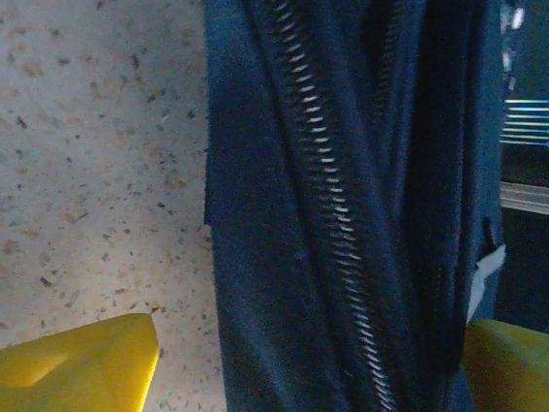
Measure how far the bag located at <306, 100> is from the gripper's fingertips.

58mm away.

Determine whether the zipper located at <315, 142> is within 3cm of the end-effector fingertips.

No.

